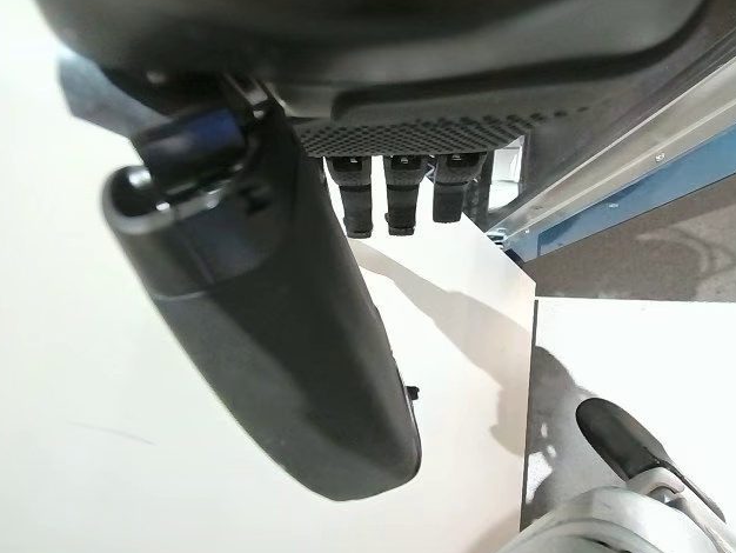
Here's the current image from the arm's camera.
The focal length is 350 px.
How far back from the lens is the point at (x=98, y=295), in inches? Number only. 5.3
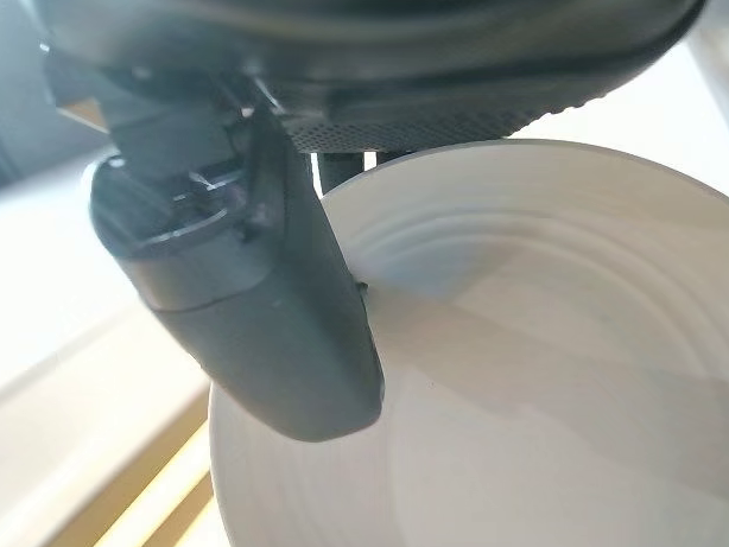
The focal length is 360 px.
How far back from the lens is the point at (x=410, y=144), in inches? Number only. 3.2
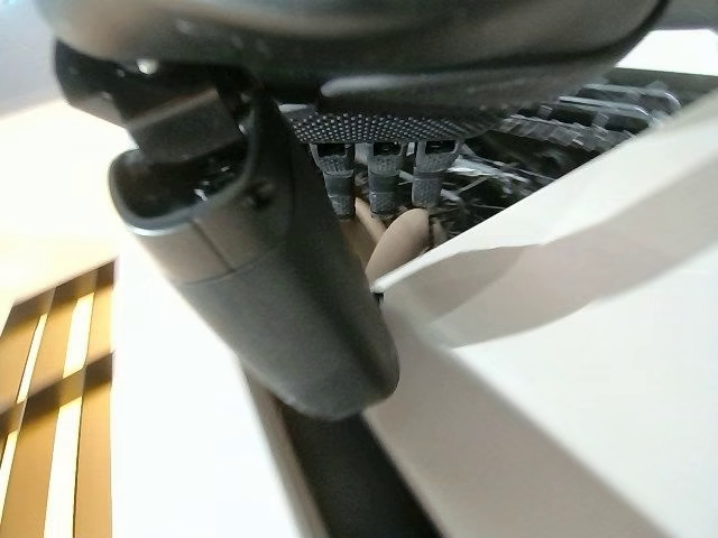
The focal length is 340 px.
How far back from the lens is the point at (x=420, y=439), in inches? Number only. 4.6
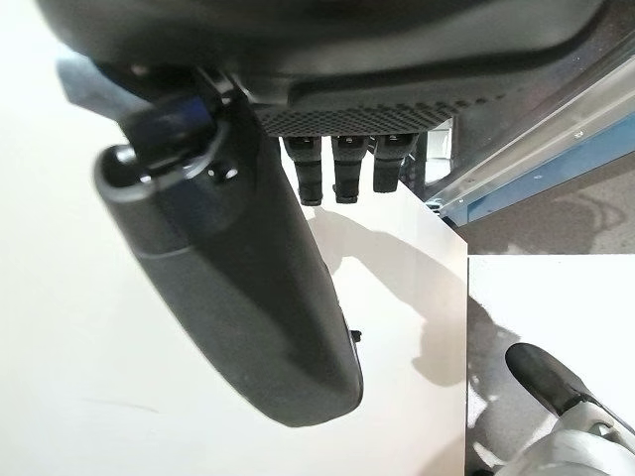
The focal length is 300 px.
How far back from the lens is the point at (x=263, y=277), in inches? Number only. 2.3
